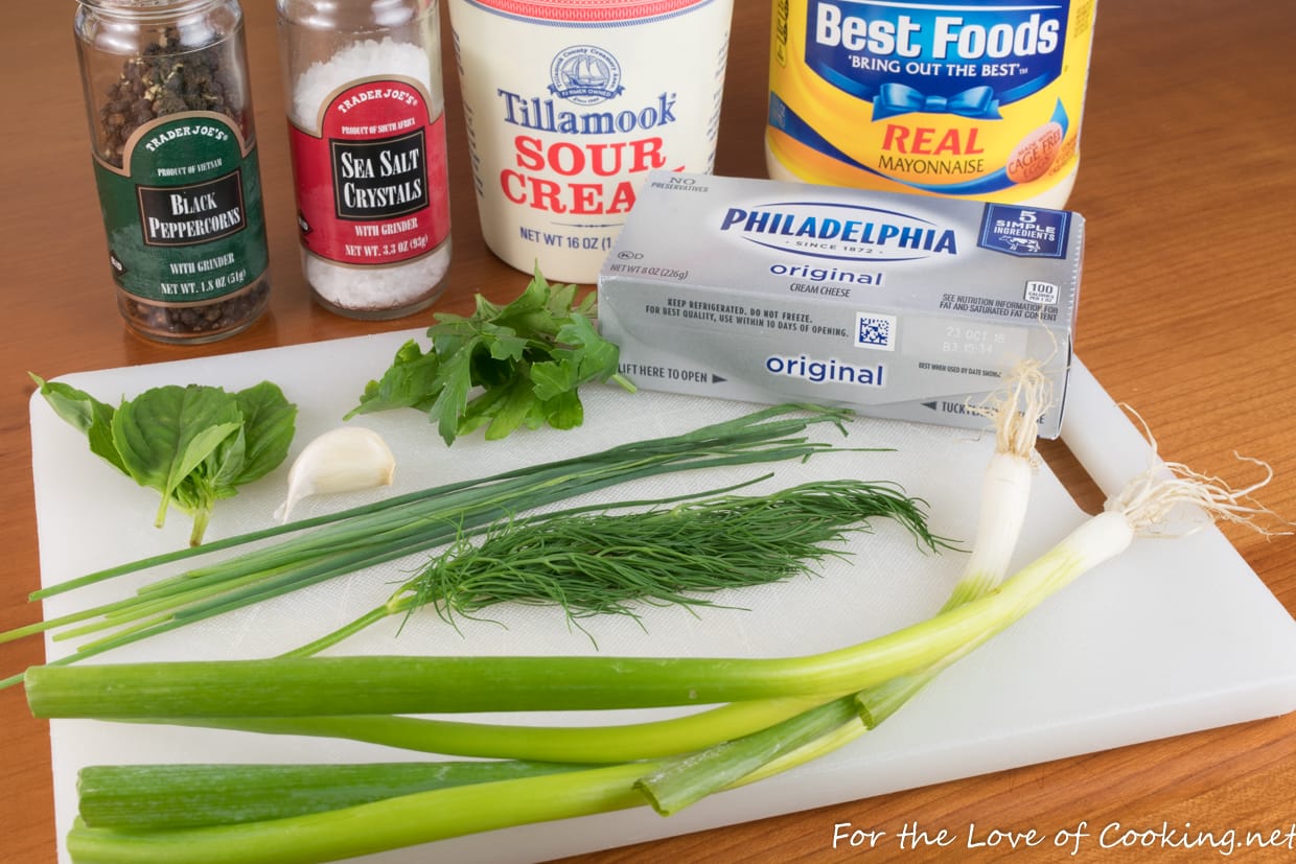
When you look at this photo, can you tell me which of the two, the cream cheese package or the spot at [1129, 236], is positioned farther away from the camera that took it?
the spot at [1129, 236]
The parsley sprig at [502, 366] to the cream cheese package at [838, 296], how far, in millimetres?
89 millimetres
please estimate depth for the parsley sprig
(Unit: millimetres)
563 millimetres
